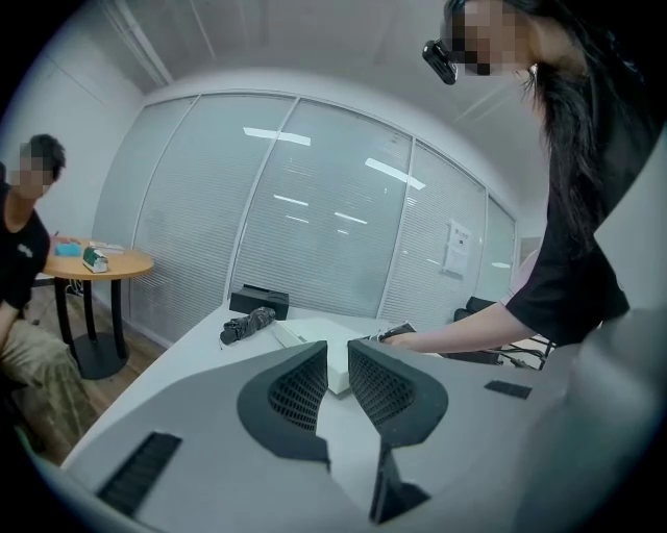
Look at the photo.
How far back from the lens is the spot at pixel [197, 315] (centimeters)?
Roughly 87.9 cm from the viewpoint.
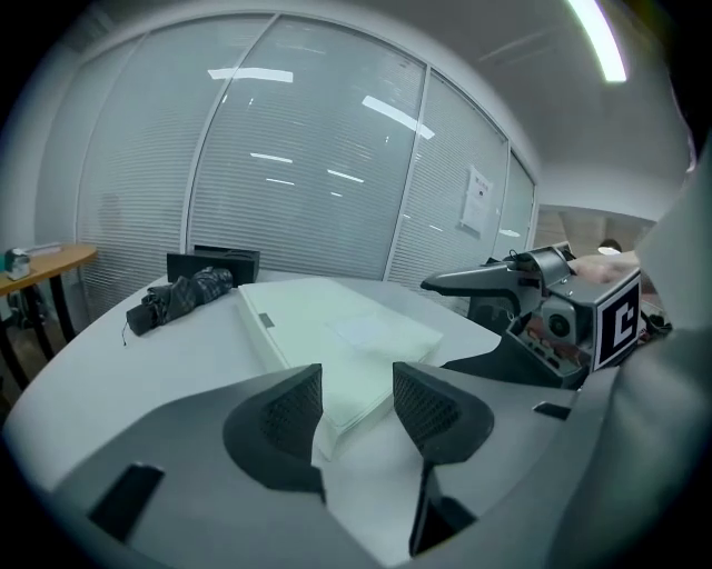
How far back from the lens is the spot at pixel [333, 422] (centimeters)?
Roughly 9.7 cm from the viewpoint.
